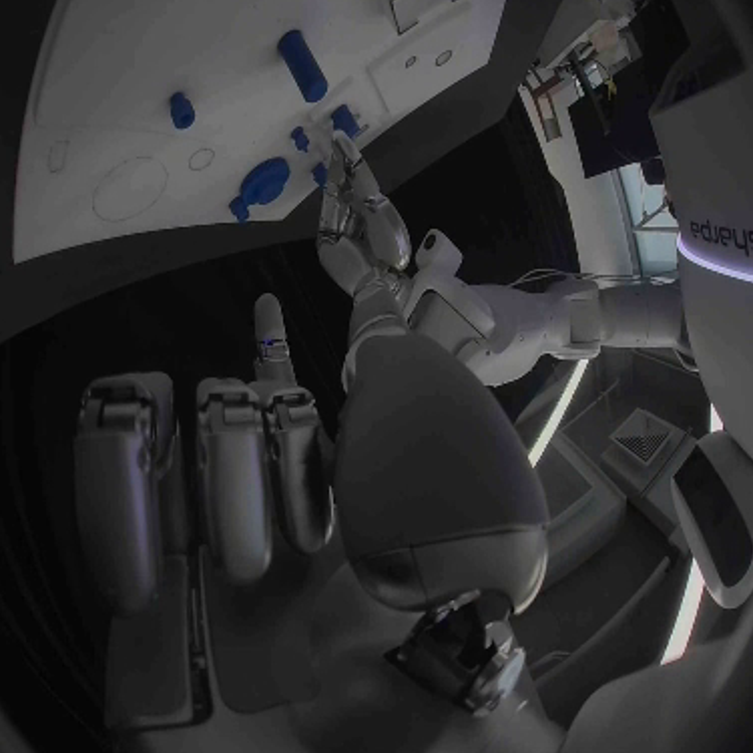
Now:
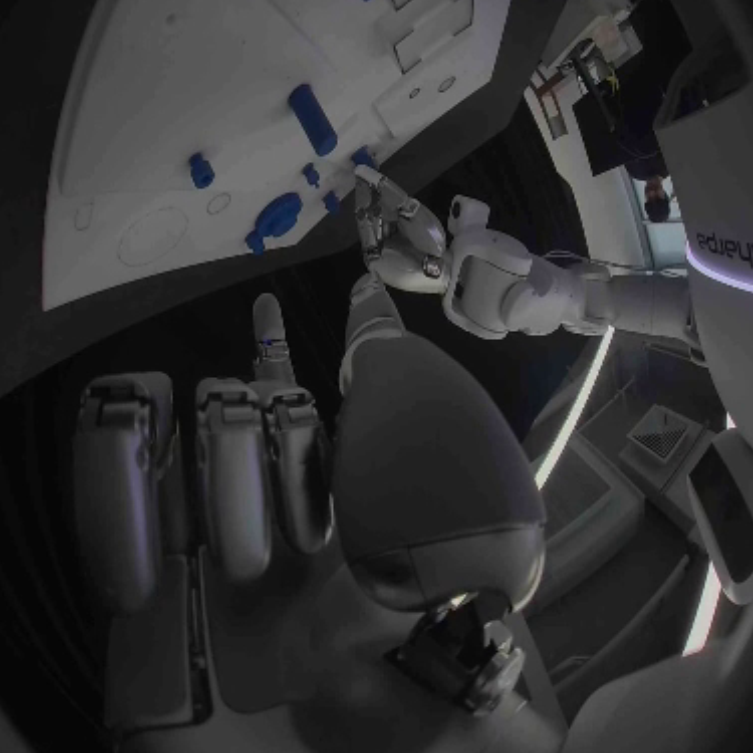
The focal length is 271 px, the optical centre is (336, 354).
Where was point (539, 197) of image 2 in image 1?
[530, 196]
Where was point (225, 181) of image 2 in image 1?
[209, 132]
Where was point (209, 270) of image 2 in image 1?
[191, 236]
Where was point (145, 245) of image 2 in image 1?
[122, 198]
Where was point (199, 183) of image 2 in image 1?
[179, 124]
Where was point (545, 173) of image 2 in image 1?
[537, 173]
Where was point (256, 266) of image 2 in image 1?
[239, 239]
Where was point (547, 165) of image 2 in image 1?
[540, 166]
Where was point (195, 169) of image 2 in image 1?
[176, 109]
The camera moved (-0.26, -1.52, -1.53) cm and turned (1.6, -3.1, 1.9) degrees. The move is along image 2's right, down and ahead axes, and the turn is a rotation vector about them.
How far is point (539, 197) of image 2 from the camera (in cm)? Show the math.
In image 1: (530, 196)
Lens distortion: too large to triangulate
Depth: about 130.8 cm
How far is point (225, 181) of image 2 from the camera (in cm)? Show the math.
In image 1: (209, 132)
Lens distortion: too large to triangulate
Depth: about 17.8 cm
